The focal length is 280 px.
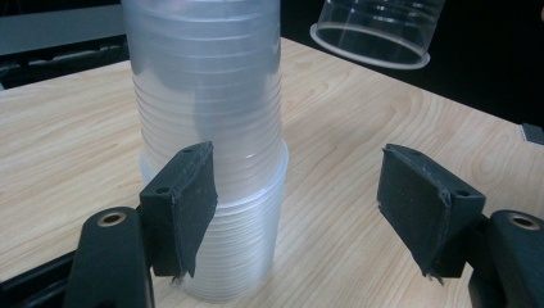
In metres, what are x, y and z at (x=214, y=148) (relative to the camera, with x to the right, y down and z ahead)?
(-0.022, -0.002, 0.109)

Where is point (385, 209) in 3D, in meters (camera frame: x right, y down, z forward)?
(0.040, 0.020, 0.099)

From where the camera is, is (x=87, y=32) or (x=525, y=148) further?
(x=87, y=32)

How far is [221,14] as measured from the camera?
8.9 cm

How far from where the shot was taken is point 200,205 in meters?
0.085

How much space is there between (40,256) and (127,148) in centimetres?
11.7

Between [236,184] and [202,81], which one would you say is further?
[236,184]

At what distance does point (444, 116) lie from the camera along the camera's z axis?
0.368 meters

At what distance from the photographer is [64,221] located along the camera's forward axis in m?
0.206

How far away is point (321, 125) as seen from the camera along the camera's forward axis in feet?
1.079

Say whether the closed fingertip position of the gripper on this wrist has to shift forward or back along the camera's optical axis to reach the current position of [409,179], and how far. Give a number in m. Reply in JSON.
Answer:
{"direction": "back", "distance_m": 0.029}

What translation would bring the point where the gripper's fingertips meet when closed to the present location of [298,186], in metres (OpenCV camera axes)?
(0.014, 0.022, 0.136)

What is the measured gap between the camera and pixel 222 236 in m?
0.131

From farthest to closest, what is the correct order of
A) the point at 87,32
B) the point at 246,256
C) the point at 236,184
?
the point at 87,32, the point at 246,256, the point at 236,184

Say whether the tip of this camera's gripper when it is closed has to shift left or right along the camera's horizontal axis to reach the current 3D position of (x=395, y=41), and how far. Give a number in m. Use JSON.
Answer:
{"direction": "right", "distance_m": 0.053}

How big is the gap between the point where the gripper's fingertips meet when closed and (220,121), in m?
0.036

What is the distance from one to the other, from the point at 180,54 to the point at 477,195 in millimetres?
98

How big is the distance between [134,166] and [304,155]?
163mm

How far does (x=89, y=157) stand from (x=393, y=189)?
0.272 metres

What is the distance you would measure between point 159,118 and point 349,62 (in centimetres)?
44.1

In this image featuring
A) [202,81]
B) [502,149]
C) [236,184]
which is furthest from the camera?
[502,149]

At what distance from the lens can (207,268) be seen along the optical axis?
144 mm

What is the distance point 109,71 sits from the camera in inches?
15.69

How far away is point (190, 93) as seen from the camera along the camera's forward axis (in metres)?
0.103

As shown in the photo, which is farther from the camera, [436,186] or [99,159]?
[99,159]

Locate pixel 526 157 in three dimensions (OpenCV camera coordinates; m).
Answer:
(0.286, 0.003, 0.310)

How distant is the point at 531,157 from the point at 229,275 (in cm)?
35.9
